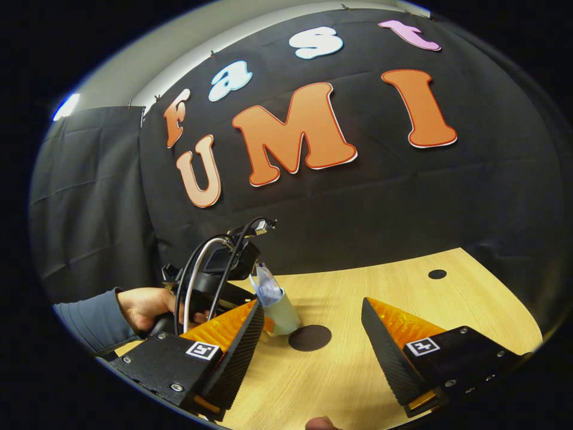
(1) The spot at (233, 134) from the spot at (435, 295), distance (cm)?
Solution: About 81.5 cm.
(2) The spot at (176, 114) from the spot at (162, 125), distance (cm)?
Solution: About 16.7 cm.
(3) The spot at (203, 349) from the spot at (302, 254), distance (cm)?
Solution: About 59.2 cm.
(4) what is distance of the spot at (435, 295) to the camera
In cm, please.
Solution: About 28.6 cm.
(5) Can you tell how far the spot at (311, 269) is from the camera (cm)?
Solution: About 64.9 cm.
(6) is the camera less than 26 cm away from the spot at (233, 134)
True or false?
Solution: False.
